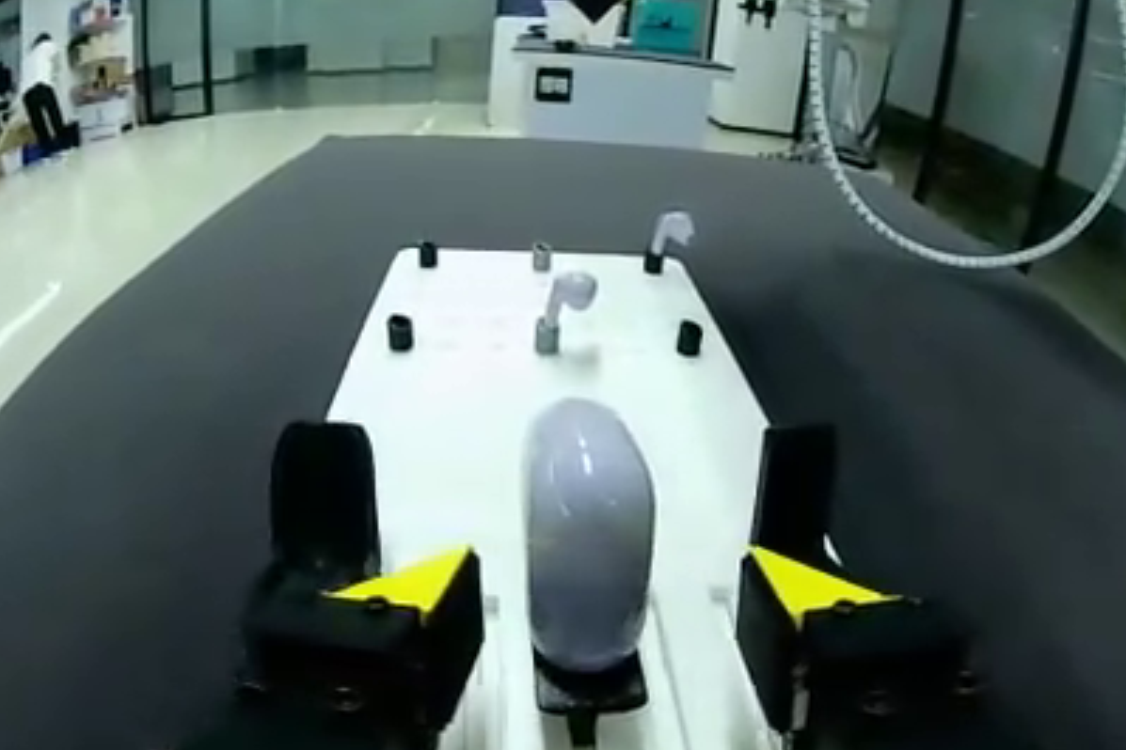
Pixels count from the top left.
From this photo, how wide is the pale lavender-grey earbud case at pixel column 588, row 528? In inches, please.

Roughly 0.8 in.

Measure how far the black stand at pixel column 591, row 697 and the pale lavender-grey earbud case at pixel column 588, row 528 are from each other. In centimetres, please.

Roughly 3.8 cm in a straight line.

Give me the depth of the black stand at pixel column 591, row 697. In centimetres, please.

About 9.5 cm from the camera.

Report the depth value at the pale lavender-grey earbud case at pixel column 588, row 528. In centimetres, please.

It's about 8.9 cm away.

